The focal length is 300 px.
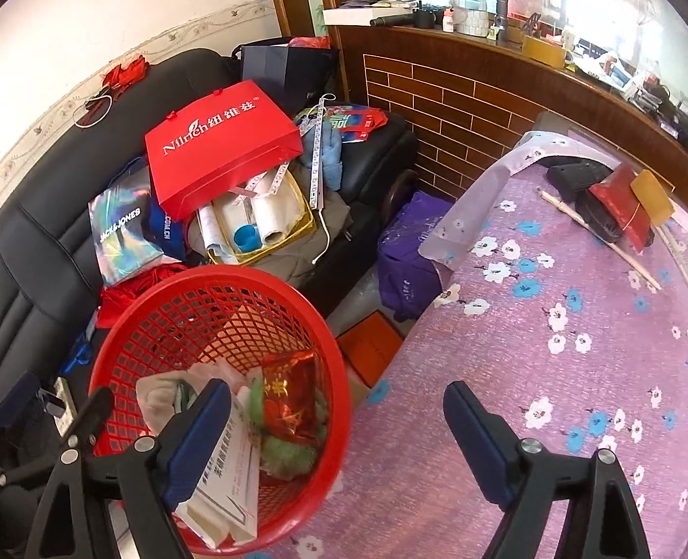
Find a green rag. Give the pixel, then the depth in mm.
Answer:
[289, 450], 194 mm

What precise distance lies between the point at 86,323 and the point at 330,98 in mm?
1093

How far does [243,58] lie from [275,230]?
0.615 meters

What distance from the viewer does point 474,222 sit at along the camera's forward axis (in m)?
0.400

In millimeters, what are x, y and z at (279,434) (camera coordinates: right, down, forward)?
(-46, 110, 188)

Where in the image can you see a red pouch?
(622,198)

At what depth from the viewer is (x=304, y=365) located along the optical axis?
0.611 ft

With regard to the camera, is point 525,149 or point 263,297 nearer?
point 263,297

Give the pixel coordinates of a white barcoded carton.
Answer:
(226, 474)

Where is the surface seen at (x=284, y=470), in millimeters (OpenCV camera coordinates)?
(-45, 145, 190)

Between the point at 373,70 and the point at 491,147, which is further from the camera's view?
the point at 373,70

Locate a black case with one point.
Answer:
(584,193)

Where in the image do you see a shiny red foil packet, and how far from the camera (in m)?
[293, 390], 0.180 m

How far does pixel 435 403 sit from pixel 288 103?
0.922 metres

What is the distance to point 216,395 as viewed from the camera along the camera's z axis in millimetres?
94

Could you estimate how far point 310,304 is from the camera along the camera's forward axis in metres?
0.190

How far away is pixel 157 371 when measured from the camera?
0.748ft

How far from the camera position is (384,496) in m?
0.144

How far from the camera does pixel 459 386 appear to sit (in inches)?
3.93

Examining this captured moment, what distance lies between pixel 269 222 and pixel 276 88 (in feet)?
1.589

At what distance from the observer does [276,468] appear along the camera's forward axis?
0.191 m

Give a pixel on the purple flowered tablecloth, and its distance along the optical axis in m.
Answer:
(584, 378), 0.167 m
